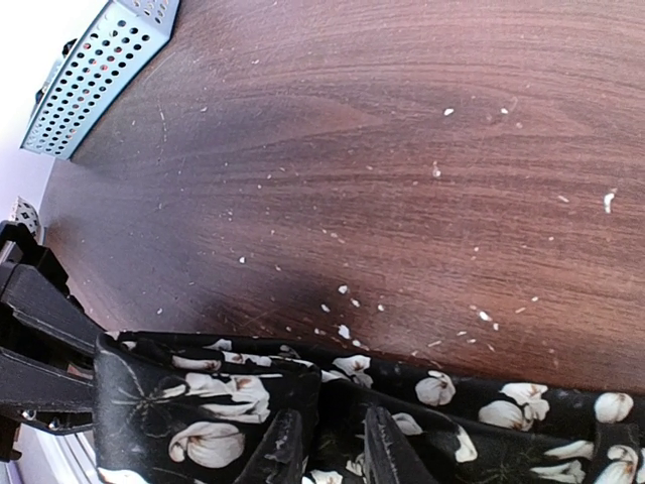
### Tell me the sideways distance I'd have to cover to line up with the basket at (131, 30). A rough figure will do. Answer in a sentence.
The arm's lateral step to align the jaws with the basket at (131, 30) is 0.19 meters left.

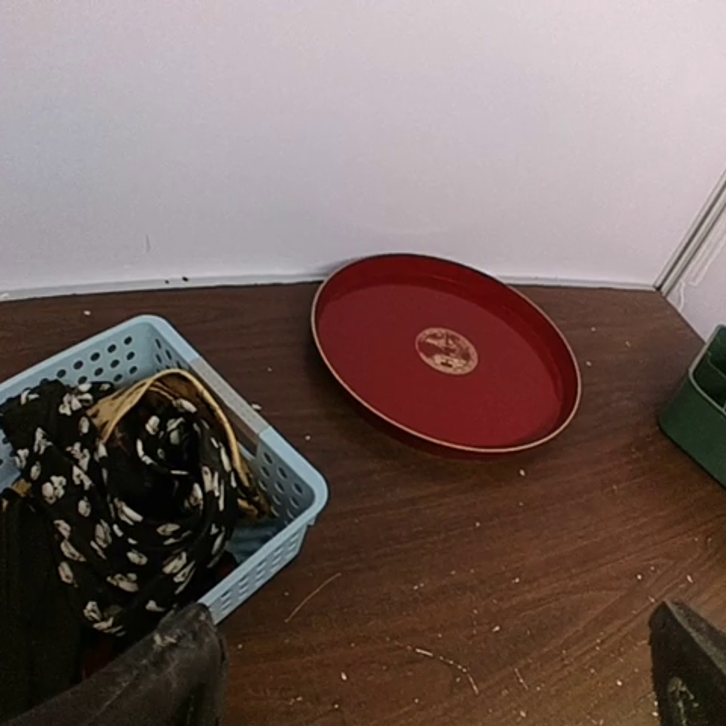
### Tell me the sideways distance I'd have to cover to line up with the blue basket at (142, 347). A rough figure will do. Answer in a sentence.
The arm's lateral step to align the jaws with the blue basket at (142, 347) is 0.23 meters left.

